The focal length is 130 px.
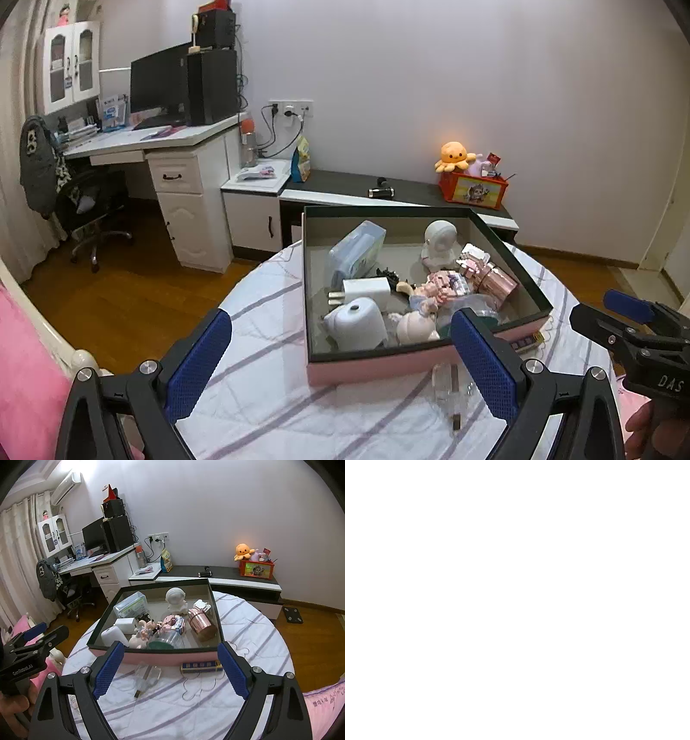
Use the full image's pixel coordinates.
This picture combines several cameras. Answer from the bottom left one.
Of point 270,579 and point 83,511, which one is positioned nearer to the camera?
point 270,579

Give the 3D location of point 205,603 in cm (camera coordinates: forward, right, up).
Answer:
(31.8, 8.6, 0.9)

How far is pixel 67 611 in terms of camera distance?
1.891m

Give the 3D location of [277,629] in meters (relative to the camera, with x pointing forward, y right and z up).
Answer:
(0.973, 1.051, -0.210)

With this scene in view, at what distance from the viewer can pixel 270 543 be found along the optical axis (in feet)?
2.991

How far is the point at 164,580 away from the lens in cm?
120.4

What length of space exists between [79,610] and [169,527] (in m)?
1.846

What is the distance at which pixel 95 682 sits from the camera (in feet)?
0.199

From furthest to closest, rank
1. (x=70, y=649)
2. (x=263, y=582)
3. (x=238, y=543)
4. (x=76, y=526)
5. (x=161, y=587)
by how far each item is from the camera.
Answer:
(x=76, y=526), (x=70, y=649), (x=238, y=543), (x=263, y=582), (x=161, y=587)

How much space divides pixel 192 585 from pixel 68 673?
0.426m

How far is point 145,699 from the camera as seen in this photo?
0.630 feet

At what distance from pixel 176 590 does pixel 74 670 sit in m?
0.335

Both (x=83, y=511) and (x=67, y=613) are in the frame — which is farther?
(x=67, y=613)

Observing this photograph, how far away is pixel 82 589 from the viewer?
1.604m

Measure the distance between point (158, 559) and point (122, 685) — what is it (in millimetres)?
1432

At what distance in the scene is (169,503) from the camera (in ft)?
3.360

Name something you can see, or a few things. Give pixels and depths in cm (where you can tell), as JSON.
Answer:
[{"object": "low cabinet", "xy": [237, 580], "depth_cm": 100.7}, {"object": "rose-gold cup", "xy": [200, 625], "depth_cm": 25.2}, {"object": "clear glass bottle", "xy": [147, 678]}, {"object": "pink blanket", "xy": [323, 703]}, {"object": "white charger", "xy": [126, 625], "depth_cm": 29.6}, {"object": "blue-yellow flat box", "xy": [202, 666], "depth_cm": 21.4}]

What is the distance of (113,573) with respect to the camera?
1.121 m
